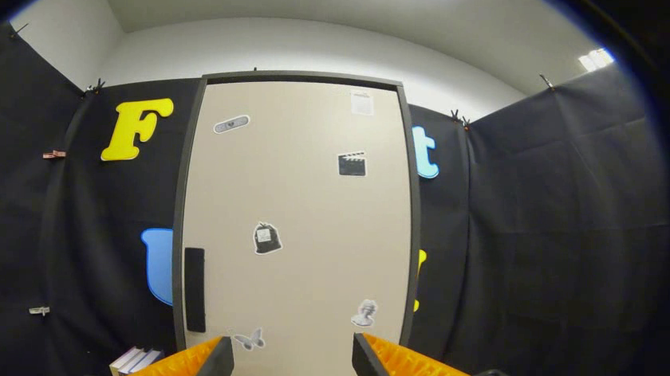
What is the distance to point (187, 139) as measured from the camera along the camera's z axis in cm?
37.9

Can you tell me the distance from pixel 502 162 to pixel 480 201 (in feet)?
0.749

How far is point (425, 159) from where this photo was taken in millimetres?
1081

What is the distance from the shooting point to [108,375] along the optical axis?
423 millimetres

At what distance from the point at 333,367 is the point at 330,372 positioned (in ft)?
0.038

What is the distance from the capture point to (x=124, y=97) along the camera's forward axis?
29.26 inches

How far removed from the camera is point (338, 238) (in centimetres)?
36.7

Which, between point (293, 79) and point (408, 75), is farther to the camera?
point (408, 75)

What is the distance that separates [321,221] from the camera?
370 mm

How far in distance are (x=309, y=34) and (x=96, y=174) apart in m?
1.224

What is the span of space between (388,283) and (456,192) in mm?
887

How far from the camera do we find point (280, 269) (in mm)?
343

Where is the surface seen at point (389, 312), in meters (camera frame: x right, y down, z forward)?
(0.090, 0.210, 0.347)

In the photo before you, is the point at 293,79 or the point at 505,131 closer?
the point at 293,79

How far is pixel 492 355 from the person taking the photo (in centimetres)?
67.8

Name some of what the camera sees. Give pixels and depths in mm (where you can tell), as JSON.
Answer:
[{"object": "black cloth wall", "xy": [542, 249]}, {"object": "shoe cabinet", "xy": [295, 249], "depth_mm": 354}, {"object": "dark vertical handle", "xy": [195, 289], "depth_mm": 309}]

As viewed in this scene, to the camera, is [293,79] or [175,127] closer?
[293,79]

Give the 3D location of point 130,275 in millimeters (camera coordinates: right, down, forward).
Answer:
(-659, 303, 611)
